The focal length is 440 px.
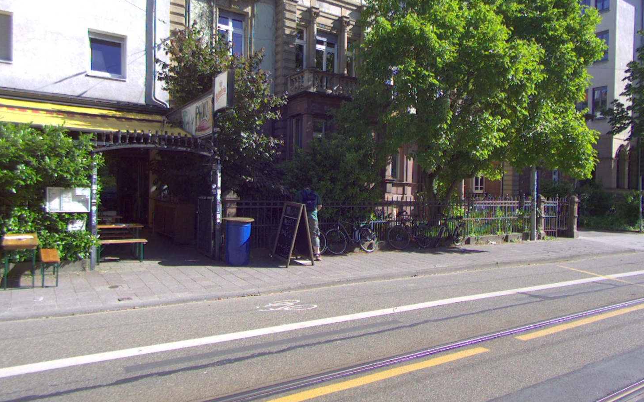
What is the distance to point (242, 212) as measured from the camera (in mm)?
9880

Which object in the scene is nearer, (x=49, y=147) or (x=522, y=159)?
(x=49, y=147)

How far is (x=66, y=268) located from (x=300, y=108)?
1018cm

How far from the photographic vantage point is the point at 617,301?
680cm

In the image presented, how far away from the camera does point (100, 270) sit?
26.3 ft

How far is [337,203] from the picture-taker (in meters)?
12.4

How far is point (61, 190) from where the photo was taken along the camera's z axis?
26.4 ft

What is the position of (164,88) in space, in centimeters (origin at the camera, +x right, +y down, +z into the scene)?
(-546, -376, 1480)

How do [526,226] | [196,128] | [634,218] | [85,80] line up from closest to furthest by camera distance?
[196,128], [85,80], [526,226], [634,218]

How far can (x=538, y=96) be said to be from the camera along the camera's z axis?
14927mm

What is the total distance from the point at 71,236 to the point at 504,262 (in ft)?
33.7

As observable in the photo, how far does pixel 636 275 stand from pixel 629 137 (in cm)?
3485

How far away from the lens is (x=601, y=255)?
13616 mm

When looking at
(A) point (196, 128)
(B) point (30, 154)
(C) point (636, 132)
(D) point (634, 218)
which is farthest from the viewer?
(C) point (636, 132)

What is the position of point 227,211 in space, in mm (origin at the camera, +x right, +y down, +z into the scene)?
(-2218, 230, 10119)

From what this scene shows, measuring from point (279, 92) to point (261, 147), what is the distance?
1368 millimetres

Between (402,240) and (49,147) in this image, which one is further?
(402,240)

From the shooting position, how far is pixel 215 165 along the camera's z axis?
988cm

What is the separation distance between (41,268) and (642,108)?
37.8 metres

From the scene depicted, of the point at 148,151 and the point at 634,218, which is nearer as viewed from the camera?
the point at 148,151

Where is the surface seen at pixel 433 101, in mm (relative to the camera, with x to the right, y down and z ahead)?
(2897, -2492, 11605)

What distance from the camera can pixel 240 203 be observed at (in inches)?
425

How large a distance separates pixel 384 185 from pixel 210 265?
10.9 m
